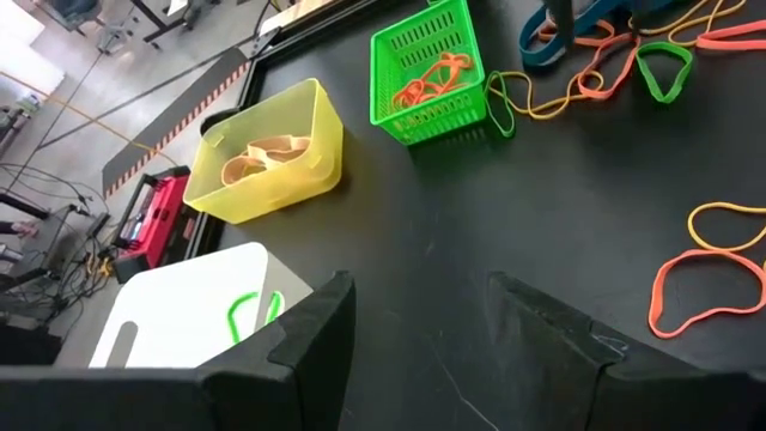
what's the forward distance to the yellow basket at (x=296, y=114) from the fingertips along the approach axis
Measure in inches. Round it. 16 in.
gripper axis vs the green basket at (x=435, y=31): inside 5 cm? No.
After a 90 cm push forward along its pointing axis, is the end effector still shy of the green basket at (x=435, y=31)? No.
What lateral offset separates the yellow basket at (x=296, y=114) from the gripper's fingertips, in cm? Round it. Left by 12 cm.
